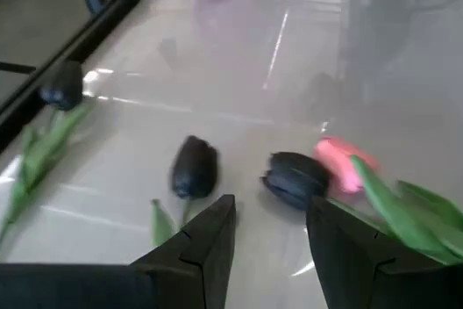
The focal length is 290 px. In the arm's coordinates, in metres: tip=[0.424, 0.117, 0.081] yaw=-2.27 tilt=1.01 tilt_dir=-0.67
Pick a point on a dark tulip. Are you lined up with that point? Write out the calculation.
Dark tulip: at (295, 179)
Going straight down, the gripper lands at: (273, 275)
Gap right in the picture ≈ 0.018 m
Gap up in the picture ≈ 0.052 m
Picture right, in the arm's axes = (cos(yaw), sin(yaw)) = (cos(-2.27), sin(-2.27)) = (-0.644, -0.765)
Picture up, in the arm's axes = (-sin(yaw), cos(yaw)) = (0.765, -0.644)
Move = gap right · picture right + gap up · picture up = 0.018 · (-0.644, -0.765) + 0.052 · (0.765, -0.644) = (0.028, -0.047) m
Target = tip + move = (0.424, 0.117) + (0.028, -0.047) = (0.452, 0.070) m
Distance to move = √(0.028² + (-0.047)²) = 0.055 m
Lined up (within 0.02 m)? 0.055 ≥ 0.02, so no
